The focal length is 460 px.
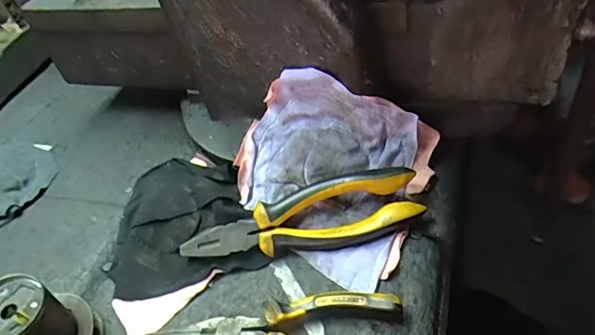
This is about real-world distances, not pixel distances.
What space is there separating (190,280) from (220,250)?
3.7 centimetres

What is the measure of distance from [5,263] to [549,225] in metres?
1.337

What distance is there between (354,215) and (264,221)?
0.258 feet

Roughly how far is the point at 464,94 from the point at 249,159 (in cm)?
20.1

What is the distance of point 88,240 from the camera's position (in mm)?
449

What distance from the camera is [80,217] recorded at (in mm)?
474

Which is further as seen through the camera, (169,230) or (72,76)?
(72,76)

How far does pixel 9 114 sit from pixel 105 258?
12.56 inches

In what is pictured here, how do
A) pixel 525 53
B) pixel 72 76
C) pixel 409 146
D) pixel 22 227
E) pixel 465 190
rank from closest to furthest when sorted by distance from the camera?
pixel 525 53 → pixel 409 146 → pixel 22 227 → pixel 72 76 → pixel 465 190

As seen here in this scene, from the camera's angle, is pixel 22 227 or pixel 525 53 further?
pixel 22 227

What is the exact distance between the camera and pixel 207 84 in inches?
17.73

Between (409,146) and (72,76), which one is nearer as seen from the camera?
(409,146)

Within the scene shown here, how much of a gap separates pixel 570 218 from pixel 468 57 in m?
1.168

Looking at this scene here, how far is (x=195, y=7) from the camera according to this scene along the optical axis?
0.385 metres

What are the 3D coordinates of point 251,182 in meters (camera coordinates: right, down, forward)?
(-0.042, 0.014, 0.425)

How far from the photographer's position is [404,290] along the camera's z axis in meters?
0.355

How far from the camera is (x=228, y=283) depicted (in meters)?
0.389

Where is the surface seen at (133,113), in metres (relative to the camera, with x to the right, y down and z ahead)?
(-0.205, -0.067, 0.582)

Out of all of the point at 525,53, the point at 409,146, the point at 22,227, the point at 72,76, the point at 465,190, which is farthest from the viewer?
the point at 465,190

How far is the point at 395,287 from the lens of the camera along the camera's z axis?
1.173ft

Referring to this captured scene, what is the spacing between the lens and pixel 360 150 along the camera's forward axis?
1.367 ft

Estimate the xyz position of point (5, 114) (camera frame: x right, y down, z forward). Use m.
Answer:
(-0.389, -0.071, 0.627)

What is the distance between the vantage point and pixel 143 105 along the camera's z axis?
1.938ft
